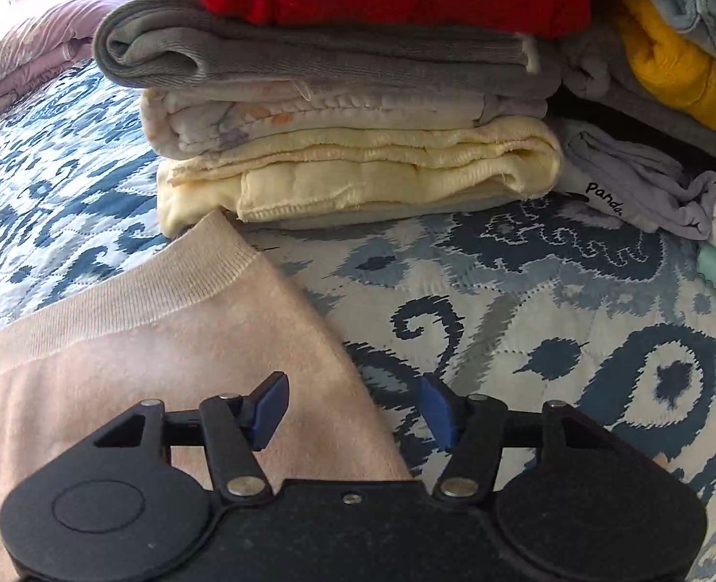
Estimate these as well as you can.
1. Find the depth of the spot at pixel [187, 231]. [inches]
around 8.9 inches
2. Estimate the distance from the camera to the spot at pixel [385, 88]. [inches]
around 6.7 inches
3. what depth is the spot at pixel [374, 213] at
[inches]
around 8.8 inches
4. depth from camera for the spot at pixel [221, 201]
[inches]
around 8.1 inches
5. For this image, determine the depth of the spot at pixel [110, 405]. [inches]
around 6.1 inches
6. The spot at pixel [385, 88] from the spot at pixel [469, 258], distance? [inches]
around 4.5 inches
7. Camera-to-spot at pixel [469, 258] range? [inches]
around 8.6 inches
8. What's the straight distance from the spot at pixel [297, 356] over to the spot at pixel [187, 231]? [inches]
around 5.0 inches
